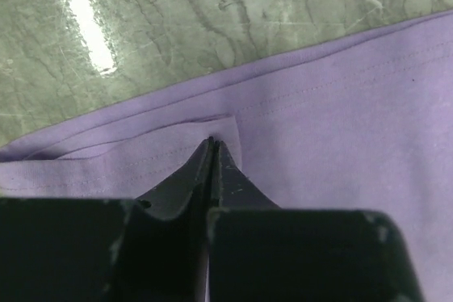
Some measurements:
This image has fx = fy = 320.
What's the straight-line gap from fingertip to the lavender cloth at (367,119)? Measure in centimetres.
8.0 cm
